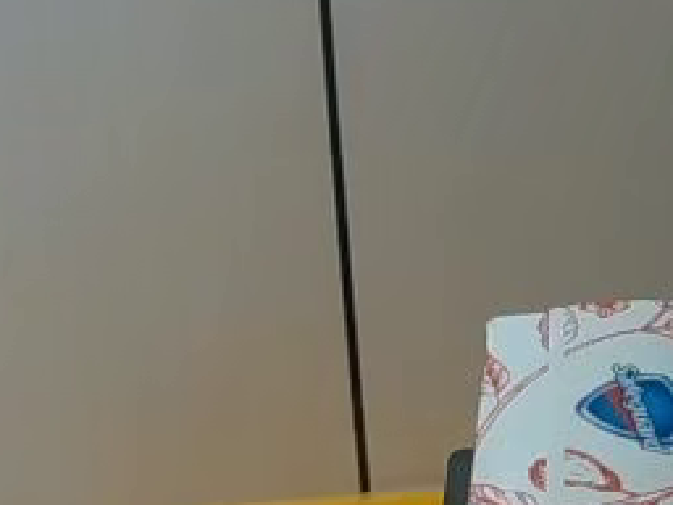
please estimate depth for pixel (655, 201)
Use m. approximately 0.412 m
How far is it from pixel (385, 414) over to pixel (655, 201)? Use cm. approximately 14.2 cm
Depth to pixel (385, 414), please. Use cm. approximately 42.7 cm
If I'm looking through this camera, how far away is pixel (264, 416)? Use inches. approximately 16.7 in
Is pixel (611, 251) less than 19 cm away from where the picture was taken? no
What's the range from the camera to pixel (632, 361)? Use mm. approximately 153 mm
